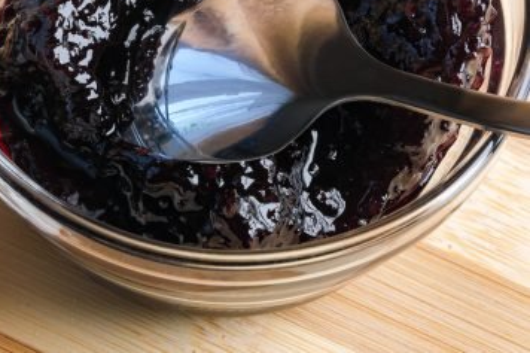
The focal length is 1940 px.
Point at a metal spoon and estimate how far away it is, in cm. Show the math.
Location: (280, 76)
Edges: (155, 73), (527, 103)
Apparent size = sqrt((527 - 155)^2 + (103 - 73)^2) = 373 px
Physical size ≈ 6.0 cm
Depth = focal length * physical size / apparent size = 1940 * 6.0 / 373 = 31.2 cm
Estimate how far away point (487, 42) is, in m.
0.311
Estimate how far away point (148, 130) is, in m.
0.306
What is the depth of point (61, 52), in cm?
30.2
